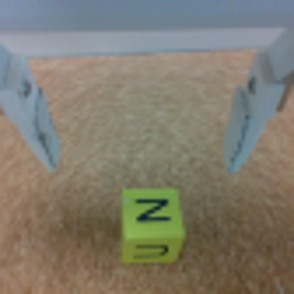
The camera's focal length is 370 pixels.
How much jaw opening does the yellow block require? Round it. 3 centimeters
How far from the camera would you say the yellow block is? Round it. 21 centimeters
